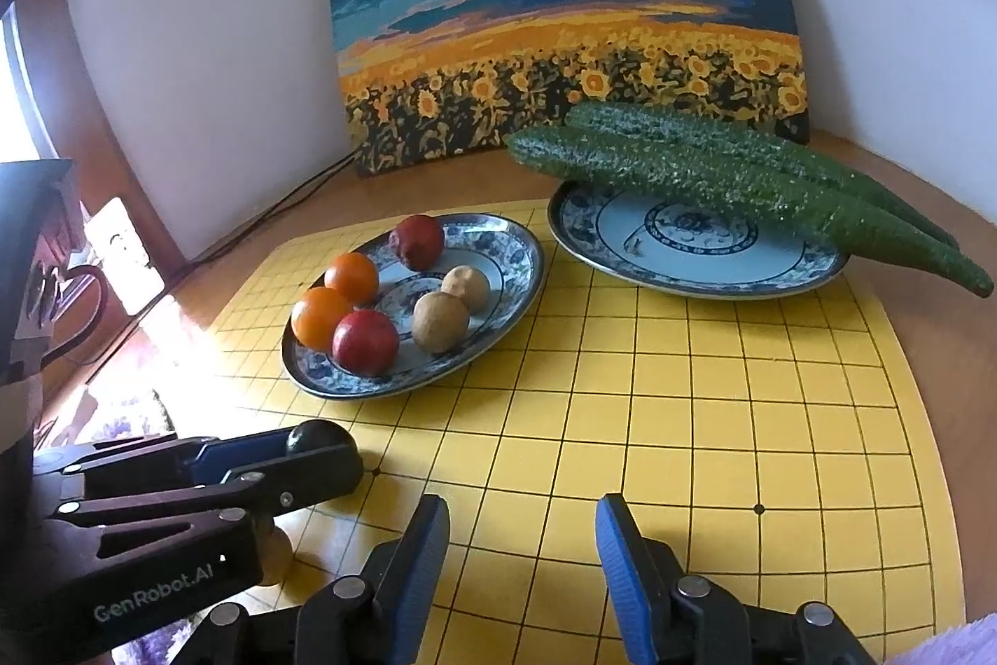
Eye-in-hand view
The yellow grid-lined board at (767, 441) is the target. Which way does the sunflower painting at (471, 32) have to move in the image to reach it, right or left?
right
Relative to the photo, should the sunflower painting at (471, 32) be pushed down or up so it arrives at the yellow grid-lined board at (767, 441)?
down
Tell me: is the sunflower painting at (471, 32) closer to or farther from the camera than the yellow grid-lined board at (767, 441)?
farther
